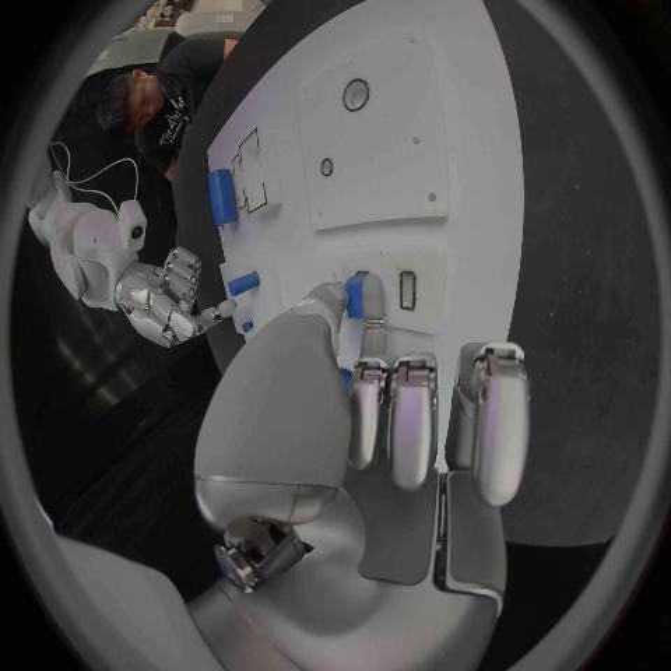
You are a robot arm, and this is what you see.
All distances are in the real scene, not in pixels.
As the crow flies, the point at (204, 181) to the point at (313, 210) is 11.8 inches.
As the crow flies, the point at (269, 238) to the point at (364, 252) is 5.1 inches.
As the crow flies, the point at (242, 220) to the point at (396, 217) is 8.4 inches.
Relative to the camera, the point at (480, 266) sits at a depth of 4.0 inches.
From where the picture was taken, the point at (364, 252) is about 5.4 inches away.
